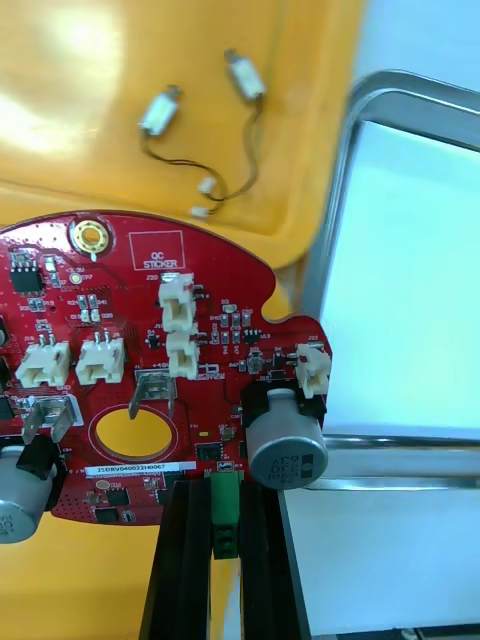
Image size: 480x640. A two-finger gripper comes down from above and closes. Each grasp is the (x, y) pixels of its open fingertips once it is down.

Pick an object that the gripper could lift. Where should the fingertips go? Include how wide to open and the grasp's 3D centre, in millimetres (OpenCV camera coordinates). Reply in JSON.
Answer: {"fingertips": [[135, 93], [187, 130]], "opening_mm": 33, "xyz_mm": [-38, -109, 215]}

